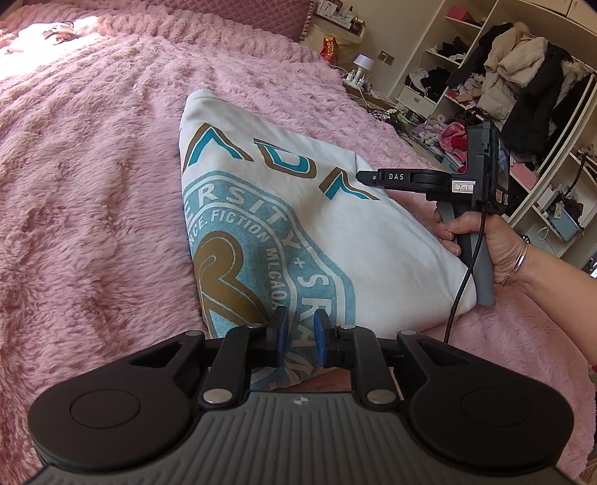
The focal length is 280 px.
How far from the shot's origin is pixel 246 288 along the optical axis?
15.4 centimetres

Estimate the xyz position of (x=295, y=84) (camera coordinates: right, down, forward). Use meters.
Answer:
(-0.016, -0.587, 0.874)

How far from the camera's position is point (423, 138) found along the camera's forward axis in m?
2.063

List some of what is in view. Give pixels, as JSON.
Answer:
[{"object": "white T-shirt", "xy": [283, 223]}]

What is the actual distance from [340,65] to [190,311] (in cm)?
203.6

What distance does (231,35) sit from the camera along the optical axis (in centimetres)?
107.5

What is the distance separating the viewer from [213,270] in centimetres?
15.5

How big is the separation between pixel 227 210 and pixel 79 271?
106 mm

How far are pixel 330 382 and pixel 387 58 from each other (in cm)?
274.5

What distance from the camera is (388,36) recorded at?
1.848 m

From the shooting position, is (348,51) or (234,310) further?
(348,51)

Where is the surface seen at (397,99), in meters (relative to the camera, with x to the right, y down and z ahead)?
(0.975, -1.492, 2.377)

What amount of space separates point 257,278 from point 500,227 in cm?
28.4

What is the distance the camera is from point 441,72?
202.7 centimetres

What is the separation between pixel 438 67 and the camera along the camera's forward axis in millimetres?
2087

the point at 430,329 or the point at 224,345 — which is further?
the point at 430,329

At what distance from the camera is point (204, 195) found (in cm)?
19.0
